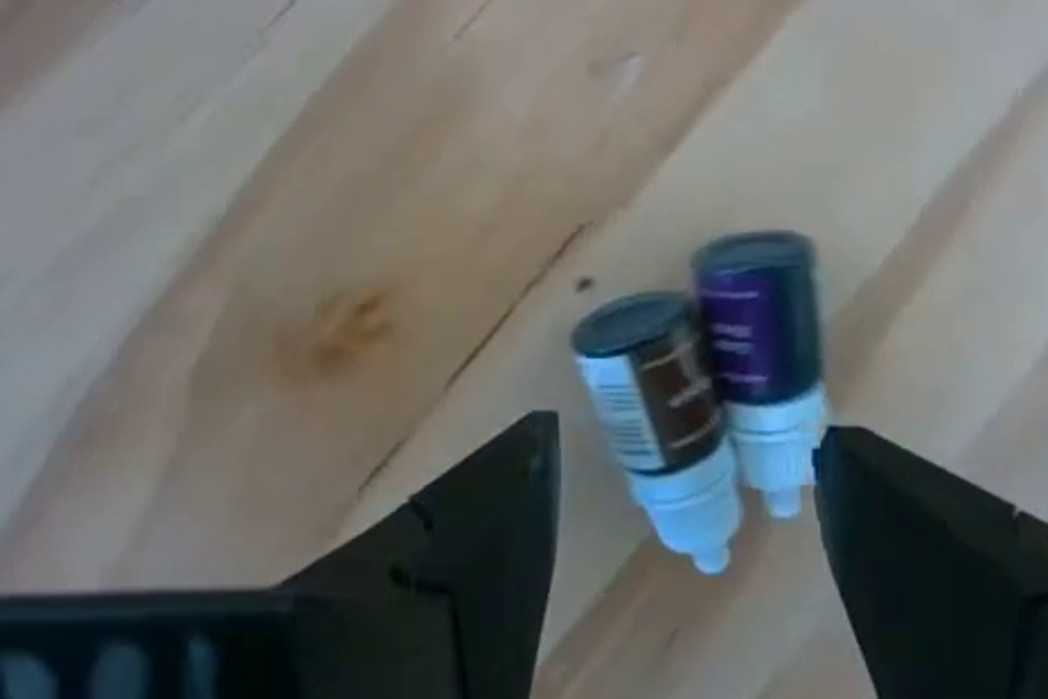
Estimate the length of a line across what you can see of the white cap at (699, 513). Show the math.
Actual size ≈ 1.5 cm
Edge pixels: (657, 529), (740, 500)
Size in the image = √((740 − 657)² + (529 − 500)²) = 88 px
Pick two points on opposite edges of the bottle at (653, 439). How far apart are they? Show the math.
Actual size ≈ 1.8 cm
Edge pixels: (611, 452), (722, 420)
Size in the image = √((722 − 611)² + (452 − 420)²) = 116 px
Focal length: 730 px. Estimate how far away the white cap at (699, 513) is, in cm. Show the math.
Distance = focal length × actual size / size in the image = 730 × 1.5 / 88 = 12.4 cm
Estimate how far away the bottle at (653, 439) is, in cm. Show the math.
Distance = focal length × actual size / size in the image = 730 × 1.8 / 116 = 11.3 cm
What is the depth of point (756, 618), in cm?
15.2
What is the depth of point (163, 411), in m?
0.10
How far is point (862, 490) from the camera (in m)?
0.09
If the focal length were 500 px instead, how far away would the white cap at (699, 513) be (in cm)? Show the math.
Distance = focal length × actual size / size in the image = 500 × 1.5 / 88 = 8.5 cm
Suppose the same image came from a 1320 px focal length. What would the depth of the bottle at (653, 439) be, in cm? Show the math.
Distance = focal length × actual size / size in the image = 1320 × 1.8 / 116 = 20.5 cm
